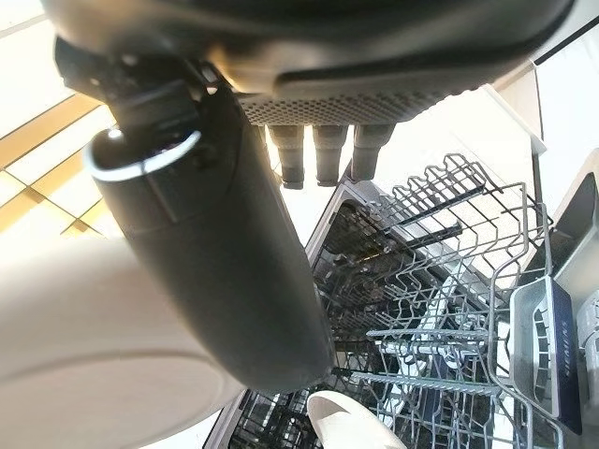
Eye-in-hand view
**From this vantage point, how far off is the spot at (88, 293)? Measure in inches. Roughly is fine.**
approximately 5in

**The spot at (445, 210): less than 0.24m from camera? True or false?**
false

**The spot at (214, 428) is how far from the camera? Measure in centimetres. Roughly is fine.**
approximately 34cm

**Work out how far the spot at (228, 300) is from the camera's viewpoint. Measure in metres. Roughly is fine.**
approximately 0.07m

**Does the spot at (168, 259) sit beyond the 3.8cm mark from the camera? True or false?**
true

